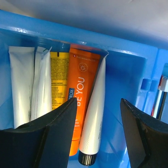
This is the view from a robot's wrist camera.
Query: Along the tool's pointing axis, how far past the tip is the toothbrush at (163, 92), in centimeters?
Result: 8.4 cm
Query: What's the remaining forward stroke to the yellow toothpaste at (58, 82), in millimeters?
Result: 47 mm
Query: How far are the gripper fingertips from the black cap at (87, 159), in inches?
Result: 3.8 in
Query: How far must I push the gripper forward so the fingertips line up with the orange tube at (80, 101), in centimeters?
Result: 2.1 cm
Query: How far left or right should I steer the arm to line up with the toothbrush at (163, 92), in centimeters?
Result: right: 13.0 cm
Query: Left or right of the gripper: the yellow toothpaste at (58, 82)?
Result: left
